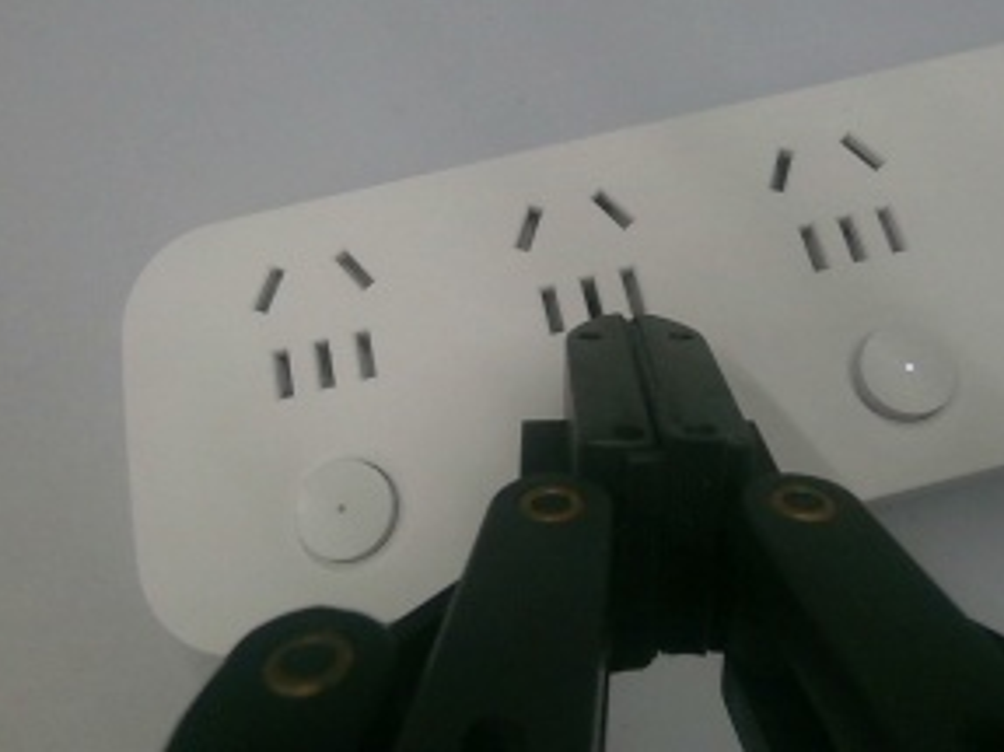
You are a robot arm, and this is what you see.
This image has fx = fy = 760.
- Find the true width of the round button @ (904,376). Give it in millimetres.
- 14 millimetres.
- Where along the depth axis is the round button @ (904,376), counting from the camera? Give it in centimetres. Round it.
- 11 centimetres.
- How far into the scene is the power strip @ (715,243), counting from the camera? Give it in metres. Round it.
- 0.12 metres.
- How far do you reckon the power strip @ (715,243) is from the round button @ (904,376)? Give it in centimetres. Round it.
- 3 centimetres.
